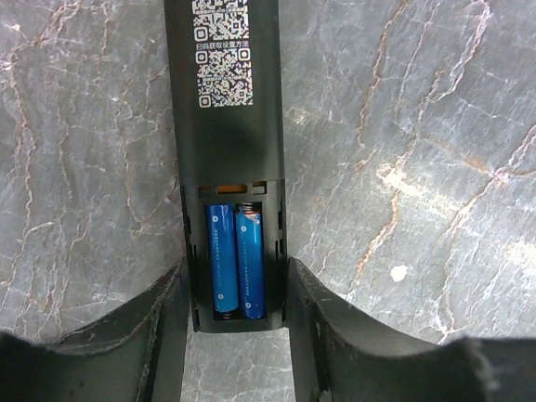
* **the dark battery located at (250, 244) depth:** 137 mm
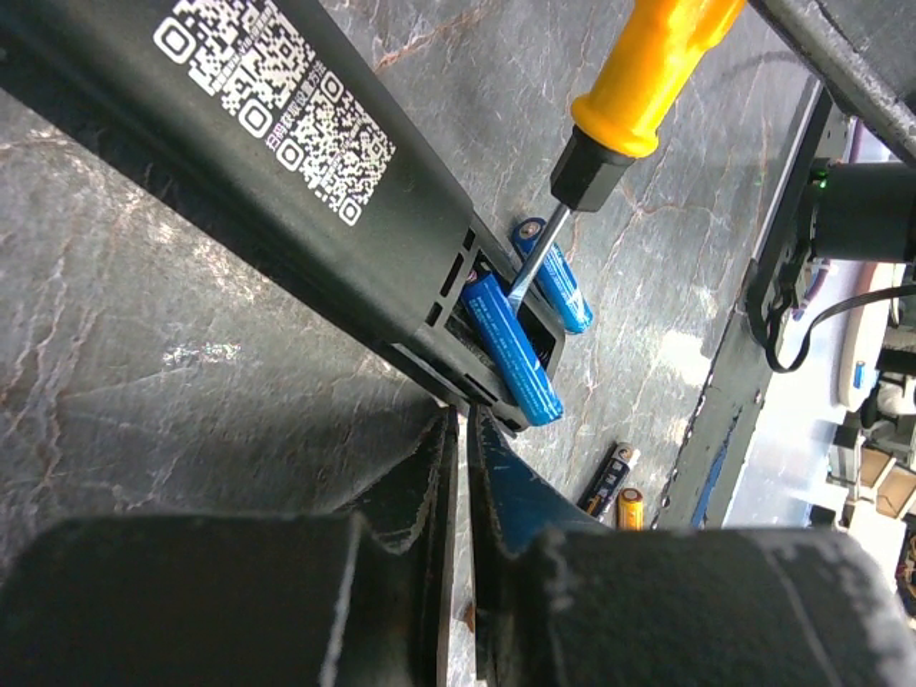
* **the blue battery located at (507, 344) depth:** 144 mm
